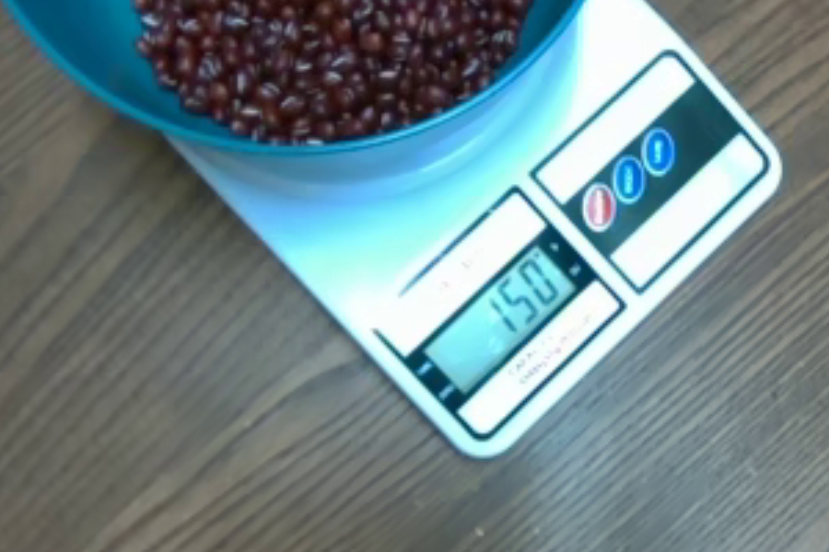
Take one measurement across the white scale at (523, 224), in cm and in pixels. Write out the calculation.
Physical span ≈ 15.0 cm
Edges: (328, 307), (650, 8)
Span in pixels = √((650 − 328)² + (307 − 8)²) = 439 px
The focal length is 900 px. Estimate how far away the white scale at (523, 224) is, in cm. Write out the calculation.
Depth = focal length × physical span ÷ span in pixels = 900 × 15.0 ÷ 439 = 30.8 cm
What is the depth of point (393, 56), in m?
0.268
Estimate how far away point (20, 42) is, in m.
0.317
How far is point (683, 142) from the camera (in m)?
0.309
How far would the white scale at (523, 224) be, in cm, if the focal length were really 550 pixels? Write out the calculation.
Depth = focal length × physical span ÷ span in pixels = 550 × 15.0 ÷ 439 = 18.8 cm
